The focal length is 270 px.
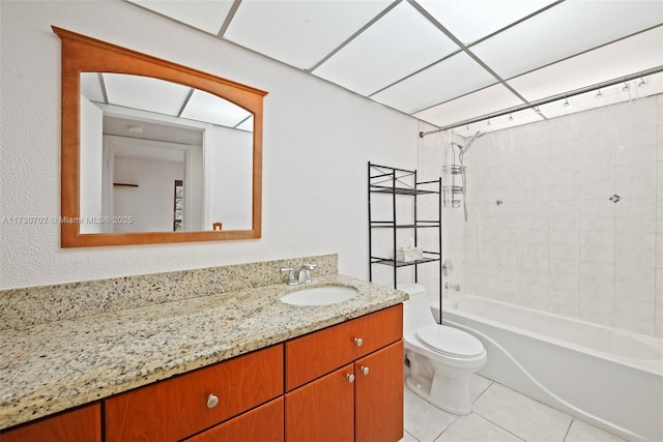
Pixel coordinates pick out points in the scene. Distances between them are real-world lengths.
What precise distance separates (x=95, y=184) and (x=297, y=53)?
1.17 m

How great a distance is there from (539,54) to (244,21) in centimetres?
156

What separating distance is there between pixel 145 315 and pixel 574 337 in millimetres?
2915

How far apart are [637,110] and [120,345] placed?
118 inches

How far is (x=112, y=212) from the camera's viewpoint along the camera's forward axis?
1.14 metres

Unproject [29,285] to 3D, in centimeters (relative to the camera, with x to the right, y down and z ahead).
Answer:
(-111, 24, 98)

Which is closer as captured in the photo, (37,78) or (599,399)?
(37,78)

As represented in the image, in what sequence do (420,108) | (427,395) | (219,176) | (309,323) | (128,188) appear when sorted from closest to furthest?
(309,323)
(128,188)
(219,176)
(427,395)
(420,108)

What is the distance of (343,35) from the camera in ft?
4.37

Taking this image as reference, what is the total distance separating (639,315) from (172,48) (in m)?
3.21

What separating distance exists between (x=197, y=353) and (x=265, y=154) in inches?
42.8

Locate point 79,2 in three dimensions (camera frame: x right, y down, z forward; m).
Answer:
(-0.99, -0.86, 1.05)

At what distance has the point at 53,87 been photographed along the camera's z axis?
40.1 inches

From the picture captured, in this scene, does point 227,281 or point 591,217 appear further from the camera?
point 591,217

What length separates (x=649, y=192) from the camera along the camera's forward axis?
1724 mm

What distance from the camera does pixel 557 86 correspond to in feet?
6.06

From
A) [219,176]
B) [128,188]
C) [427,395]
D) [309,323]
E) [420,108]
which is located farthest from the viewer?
[420,108]

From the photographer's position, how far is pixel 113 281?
1.11 metres

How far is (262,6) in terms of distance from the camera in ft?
3.79

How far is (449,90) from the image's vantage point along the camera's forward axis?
6.26 ft

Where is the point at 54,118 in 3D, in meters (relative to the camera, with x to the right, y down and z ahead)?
(-1.06, -0.39, 1.02)

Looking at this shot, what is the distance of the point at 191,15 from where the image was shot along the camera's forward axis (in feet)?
3.92

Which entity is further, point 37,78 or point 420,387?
point 420,387
